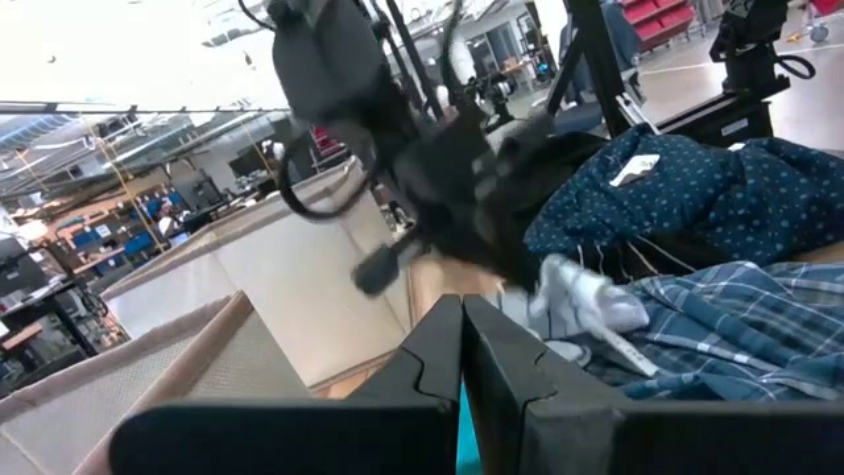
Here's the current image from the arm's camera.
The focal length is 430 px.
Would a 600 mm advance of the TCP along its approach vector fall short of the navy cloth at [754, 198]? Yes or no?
no
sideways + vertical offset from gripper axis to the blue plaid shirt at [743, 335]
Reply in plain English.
The in-plane displacement from the gripper axis to the blue plaid shirt at [743, 335] amounts to 167 mm to the right and 75 mm down.
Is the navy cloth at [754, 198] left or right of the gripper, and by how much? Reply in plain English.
The off-center distance of the navy cloth at [754, 198] from the gripper centerline is 262 mm to the right.
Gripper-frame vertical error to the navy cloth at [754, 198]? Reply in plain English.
The gripper's vertical error to the navy cloth at [754, 198], expressed in its own frame, is 31 mm down.
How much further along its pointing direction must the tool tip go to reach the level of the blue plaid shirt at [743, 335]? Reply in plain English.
In the pointing direction, the distance still to close between the jaws and the blue plaid shirt at [743, 335] is 108 mm.
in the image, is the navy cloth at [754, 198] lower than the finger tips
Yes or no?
No.
